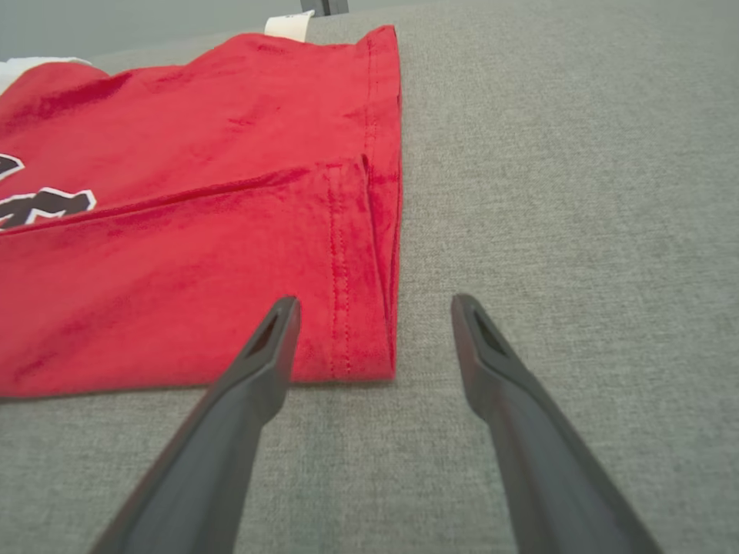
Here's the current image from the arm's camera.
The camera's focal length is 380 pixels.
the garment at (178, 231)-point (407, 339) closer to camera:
Point (407, 339)
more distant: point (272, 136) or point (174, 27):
Point (174, 27)
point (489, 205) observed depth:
6.3 in
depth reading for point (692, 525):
3.8 in
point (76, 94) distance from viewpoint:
9.4 in
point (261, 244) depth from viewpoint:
6.1 in
